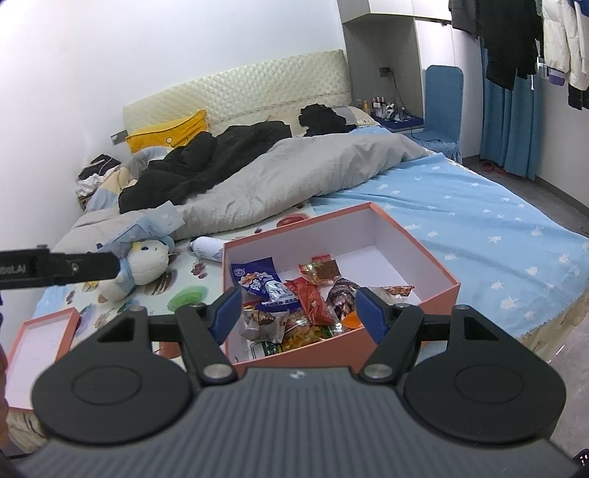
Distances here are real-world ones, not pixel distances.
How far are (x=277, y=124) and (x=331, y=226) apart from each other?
0.719m

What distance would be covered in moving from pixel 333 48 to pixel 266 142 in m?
1.440

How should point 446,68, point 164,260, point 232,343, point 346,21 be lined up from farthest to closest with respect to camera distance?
point 346,21 > point 446,68 > point 164,260 > point 232,343

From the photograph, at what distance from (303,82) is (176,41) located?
109.1cm

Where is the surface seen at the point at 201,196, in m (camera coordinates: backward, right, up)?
(-0.883, -0.332, 0.104)

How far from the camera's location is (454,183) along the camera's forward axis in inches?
32.51

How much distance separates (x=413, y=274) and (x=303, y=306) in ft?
0.705

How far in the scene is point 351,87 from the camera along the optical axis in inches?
79.37

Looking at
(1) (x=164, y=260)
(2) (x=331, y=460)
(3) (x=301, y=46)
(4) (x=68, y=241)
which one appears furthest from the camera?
(3) (x=301, y=46)

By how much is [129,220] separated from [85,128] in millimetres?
1748

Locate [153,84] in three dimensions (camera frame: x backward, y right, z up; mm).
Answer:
(-1734, -1163, 1142)

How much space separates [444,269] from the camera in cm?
36.9

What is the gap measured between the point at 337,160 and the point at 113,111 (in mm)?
2029

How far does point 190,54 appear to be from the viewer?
169.4cm

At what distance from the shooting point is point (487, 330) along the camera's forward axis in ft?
0.213

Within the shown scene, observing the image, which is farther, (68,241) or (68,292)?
(68,241)

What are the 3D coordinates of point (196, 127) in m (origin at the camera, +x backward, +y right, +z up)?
(-1.786, -0.747, 0.725)

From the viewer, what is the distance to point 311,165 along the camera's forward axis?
2.874 feet

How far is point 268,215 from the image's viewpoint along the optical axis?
81.8 cm

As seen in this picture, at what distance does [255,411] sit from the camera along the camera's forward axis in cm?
4.4

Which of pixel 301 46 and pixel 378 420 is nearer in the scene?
pixel 378 420

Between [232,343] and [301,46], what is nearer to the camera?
[232,343]

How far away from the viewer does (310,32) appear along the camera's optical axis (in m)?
1.782
